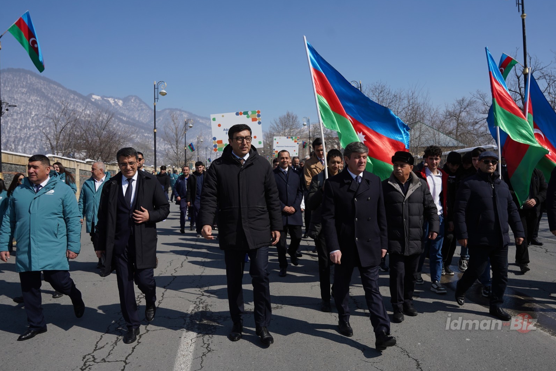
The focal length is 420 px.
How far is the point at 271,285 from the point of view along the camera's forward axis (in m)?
6.42

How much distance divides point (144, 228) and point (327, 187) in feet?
6.50

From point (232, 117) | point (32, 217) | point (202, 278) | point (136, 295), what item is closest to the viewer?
point (32, 217)

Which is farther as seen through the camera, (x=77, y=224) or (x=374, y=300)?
(x=77, y=224)

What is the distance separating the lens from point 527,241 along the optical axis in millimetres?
7511

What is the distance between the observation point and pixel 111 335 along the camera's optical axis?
14.7 feet

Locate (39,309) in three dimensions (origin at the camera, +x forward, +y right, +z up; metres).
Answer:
(4.49, -2.54, -1.33)

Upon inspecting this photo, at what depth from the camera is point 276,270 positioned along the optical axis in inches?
295

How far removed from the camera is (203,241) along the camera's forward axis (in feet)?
36.8

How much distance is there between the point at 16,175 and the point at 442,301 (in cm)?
705

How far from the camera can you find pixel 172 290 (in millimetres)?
6251

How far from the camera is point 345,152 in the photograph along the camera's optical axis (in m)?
4.35

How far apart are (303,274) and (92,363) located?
404 centimetres

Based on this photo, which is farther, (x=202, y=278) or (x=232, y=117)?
(x=232, y=117)

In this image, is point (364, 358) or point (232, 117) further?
point (232, 117)

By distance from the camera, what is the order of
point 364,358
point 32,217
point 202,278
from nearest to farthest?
point 364,358 → point 32,217 → point 202,278

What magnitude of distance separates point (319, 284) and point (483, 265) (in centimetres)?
234

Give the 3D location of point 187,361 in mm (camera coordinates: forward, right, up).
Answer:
(3793, -819, -1597)

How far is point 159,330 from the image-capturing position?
4.62 metres

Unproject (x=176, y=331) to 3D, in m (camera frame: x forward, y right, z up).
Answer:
(4.57, -1.11, -1.60)

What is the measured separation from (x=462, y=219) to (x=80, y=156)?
1819 inches

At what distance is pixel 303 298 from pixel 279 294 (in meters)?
0.38

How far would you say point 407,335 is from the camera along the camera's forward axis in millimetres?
4345
